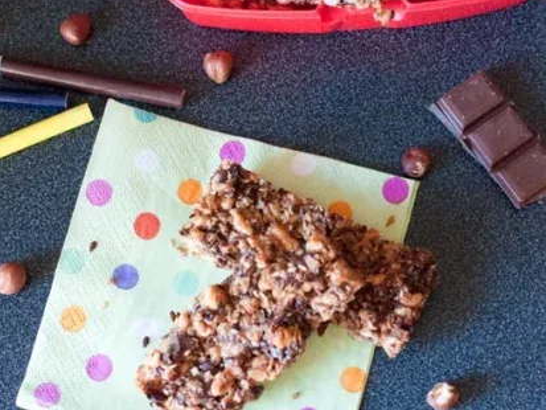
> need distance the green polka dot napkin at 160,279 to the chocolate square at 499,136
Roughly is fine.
14cm
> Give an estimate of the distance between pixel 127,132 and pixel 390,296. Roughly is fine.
13cm
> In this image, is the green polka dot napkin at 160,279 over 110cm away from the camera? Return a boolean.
false
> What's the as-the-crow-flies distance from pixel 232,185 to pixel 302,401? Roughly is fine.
9cm
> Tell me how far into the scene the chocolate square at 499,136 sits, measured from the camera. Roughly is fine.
58cm
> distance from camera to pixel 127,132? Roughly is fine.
61cm
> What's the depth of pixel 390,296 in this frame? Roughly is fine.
57cm
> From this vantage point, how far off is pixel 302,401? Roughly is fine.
59cm
